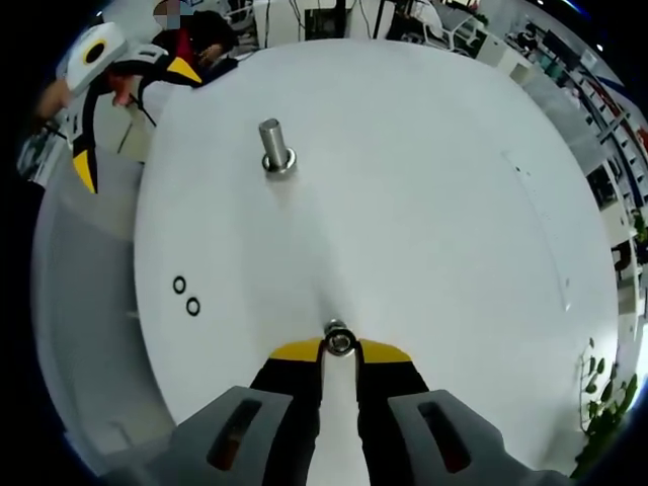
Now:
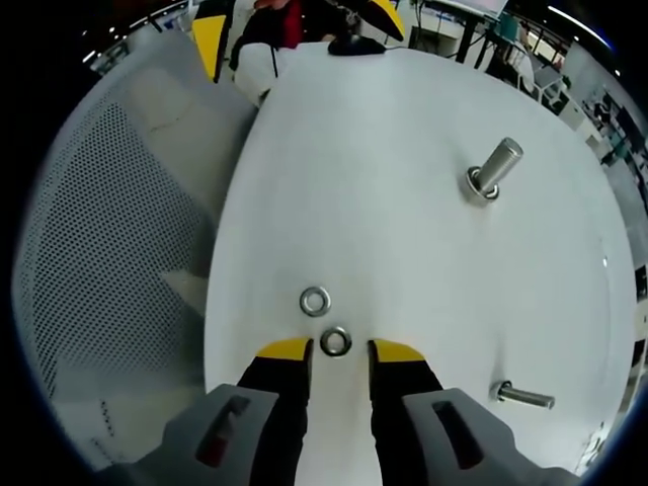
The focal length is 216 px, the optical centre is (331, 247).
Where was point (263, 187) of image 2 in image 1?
[150, 226]
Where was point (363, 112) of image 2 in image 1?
[203, 142]
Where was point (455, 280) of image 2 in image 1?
[259, 245]
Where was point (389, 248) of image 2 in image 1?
[212, 238]
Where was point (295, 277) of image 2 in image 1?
[170, 273]
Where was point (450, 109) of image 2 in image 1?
[279, 100]
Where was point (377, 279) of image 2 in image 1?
[207, 260]
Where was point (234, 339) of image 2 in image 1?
[153, 320]
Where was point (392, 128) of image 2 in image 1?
[220, 146]
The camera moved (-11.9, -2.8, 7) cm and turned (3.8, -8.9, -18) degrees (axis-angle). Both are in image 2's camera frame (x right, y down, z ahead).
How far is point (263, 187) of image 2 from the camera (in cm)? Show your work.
Same point in image 1: (150, 226)
Lens distortion: too large to triangulate
Depth: about 15.7 cm
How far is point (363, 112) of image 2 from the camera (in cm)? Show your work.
Same point in image 1: (203, 142)
Lens distortion: too large to triangulate
Depth: about 19.0 cm
